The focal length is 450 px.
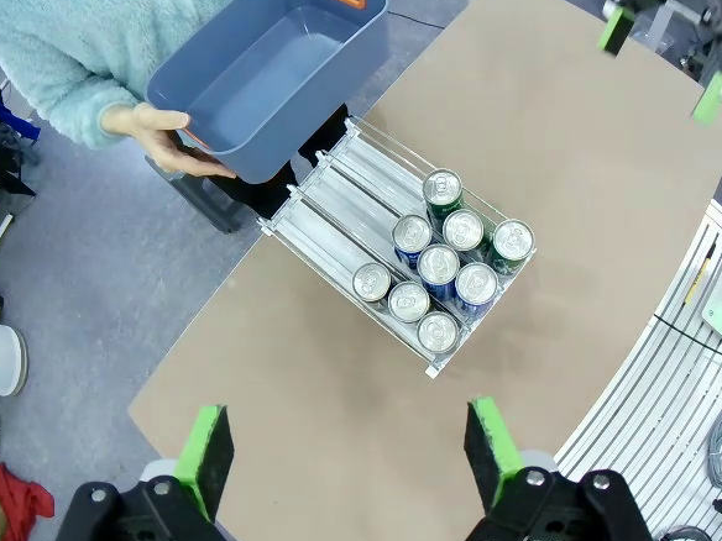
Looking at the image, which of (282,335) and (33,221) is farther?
(33,221)

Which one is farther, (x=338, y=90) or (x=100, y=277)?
(x=100, y=277)

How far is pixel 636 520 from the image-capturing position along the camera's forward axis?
0.072m

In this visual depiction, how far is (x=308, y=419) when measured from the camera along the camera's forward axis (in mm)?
668

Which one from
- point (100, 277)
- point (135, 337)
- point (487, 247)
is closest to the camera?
point (487, 247)

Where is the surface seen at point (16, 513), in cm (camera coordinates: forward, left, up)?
(162.0, 186.4, -132.8)

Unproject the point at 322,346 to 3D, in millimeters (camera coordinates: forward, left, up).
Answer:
(690, 61, -119)

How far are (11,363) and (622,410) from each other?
250.5 centimetres

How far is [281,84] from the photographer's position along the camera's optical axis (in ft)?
1.850

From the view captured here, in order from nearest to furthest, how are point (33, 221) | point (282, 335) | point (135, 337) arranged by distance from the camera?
point (282, 335) → point (135, 337) → point (33, 221)

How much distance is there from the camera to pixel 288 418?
675 millimetres

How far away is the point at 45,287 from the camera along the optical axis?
77.01 inches

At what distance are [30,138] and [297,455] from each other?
8.475 ft

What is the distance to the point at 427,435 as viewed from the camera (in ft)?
2.059

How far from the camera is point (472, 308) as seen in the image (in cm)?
53.1

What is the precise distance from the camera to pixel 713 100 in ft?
0.663

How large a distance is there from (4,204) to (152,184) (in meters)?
1.344

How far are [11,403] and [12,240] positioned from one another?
977 millimetres

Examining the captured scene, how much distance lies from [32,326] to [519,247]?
2.423m

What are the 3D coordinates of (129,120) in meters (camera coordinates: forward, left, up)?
(0.478, 0.286, 0.187)

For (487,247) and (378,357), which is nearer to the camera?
(487,247)

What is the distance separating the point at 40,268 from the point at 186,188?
1.288 meters

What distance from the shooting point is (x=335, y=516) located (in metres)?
0.624
